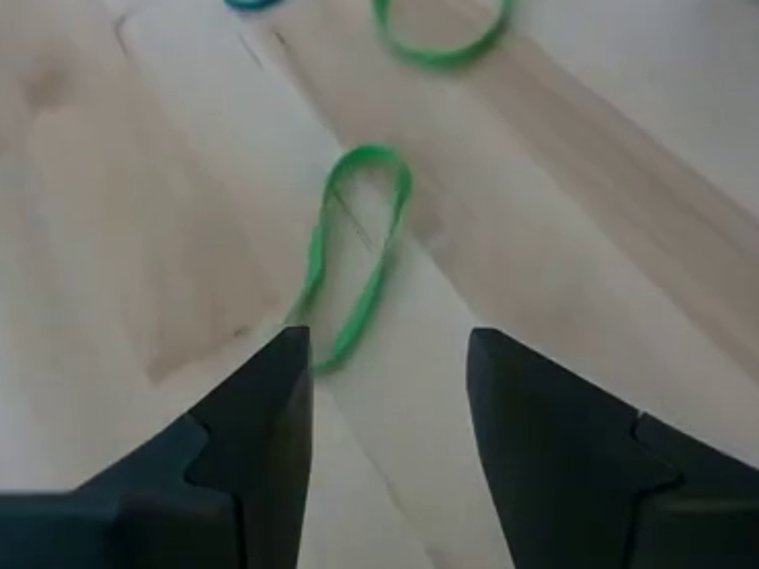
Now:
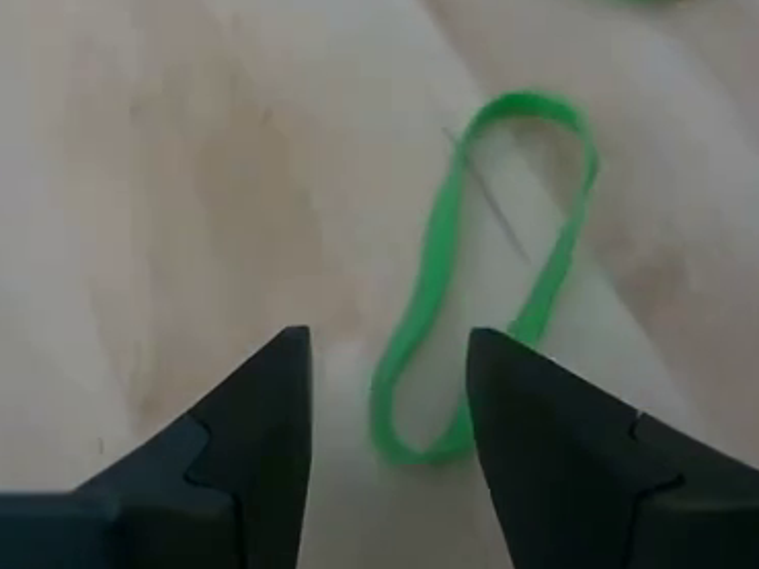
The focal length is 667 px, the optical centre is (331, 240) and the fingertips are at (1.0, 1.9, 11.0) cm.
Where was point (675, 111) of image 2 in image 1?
[469, 137]
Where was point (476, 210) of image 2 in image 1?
[341, 223]
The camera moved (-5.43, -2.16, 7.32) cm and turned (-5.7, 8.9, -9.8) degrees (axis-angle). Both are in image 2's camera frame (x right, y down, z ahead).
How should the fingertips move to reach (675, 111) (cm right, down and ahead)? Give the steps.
Same point in image 1: (469, 137)
Lens distortion: small
Without the rotation = (469, 137) rotated by (5.7, -8.9, 9.8) degrees = (386, 87)
Disparity in x = 386 - 675 = -289 px
Pixels from centre = 386 - 331 = 55 px
Depth = (focal length × move right - pixels from centre × move ahead) / disparity = (667 × (-5.43) - 55 × 7.32) / (-289) = (-3621.81 - 402.6) / (-289) = -4024.41 / (-289) = 13.9 cm
Right of the camera = (x - centre x) × depth / focal length = (675 - 331) × 13.9 / 667 = 7.2 cm
Down from the camera = (y - centre y) × depth / focal length = (111 - 240) × 13.9 / 667 = -2.7 cm
From the fingertips = (right, down, depth) - fingertips = (7.2, -2.7, 13.9) - (1.0, 1.9, 11.0) = (6.2, -4.6, 2.9) cm
Between the fingers? no
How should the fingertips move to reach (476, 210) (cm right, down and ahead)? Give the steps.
Same point in image 1: (341, 223)
Lens distortion: small
Without the rotation = (341, 223) rotated by (5.7, -8.9, 9.8) degrees = (245, 149)
Disparity in x = 245 - 476 = -231 px
Pixels from centre = 245 - 331 = -86 px
Depth = (focal length × move right - pixels from centre × move ahead) / disparity = (667 × (-5.43) - (-86) × 7.32) / (-231) = (-3621.81 - (-629.52)) / (-231) = -2992.29 / (-231) = 13.0 cm
Right of the camera = (x - centre x) × depth / focal length = (476 - 331) × 13.0 / 667 = 2.8 cm
Down from the camera = (y - centre y) × depth / focal length = (210 - 240) × 13.0 / 667 = -0.6 cm
From the fingertips = (right, down, depth) - fingertips = (2.8, -0.6, 13.0) - (1.0, 1.9, 11.0) = (1.8, -2.5, 2.0) cm
Between the fingers? no
